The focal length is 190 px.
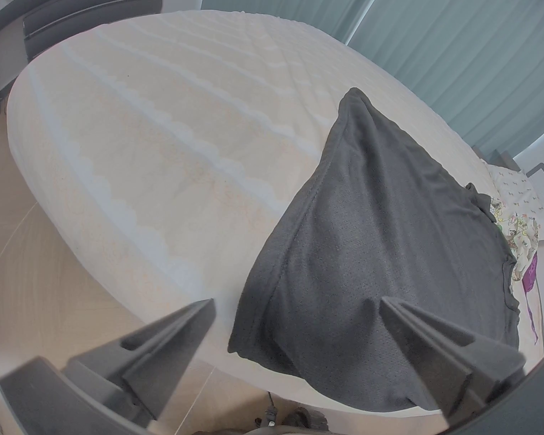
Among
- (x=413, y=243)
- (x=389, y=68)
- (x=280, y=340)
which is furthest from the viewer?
(x=389, y=68)

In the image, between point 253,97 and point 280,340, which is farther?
point 253,97

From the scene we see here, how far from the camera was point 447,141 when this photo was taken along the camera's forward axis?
1.677ft

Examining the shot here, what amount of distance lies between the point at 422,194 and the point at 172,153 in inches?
11.92

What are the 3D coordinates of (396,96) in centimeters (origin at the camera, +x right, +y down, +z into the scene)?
(43.0, -43.4, 48.9)

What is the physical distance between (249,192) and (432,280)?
202 millimetres

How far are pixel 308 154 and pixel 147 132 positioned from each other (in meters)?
0.147

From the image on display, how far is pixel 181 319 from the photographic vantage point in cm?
7.2

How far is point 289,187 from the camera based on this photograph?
0.483ft

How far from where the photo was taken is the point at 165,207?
0.112 metres

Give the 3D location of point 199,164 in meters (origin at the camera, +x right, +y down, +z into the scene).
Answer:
(-0.055, -0.039, 0.133)

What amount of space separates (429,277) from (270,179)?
7.34 inches

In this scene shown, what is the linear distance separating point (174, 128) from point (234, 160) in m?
0.062

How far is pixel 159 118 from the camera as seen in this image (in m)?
0.141

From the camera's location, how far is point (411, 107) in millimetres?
496

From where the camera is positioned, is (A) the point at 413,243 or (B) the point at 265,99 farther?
(B) the point at 265,99

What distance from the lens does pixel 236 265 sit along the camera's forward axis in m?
0.110

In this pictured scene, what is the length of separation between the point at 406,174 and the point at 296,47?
443mm

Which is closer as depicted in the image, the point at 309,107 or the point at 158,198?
the point at 158,198

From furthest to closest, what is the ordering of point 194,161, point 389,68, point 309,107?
point 389,68
point 309,107
point 194,161

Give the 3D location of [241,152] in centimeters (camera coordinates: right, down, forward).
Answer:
(-2.6, -5.4, 15.0)

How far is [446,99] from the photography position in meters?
0.885

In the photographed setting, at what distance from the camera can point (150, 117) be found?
139mm
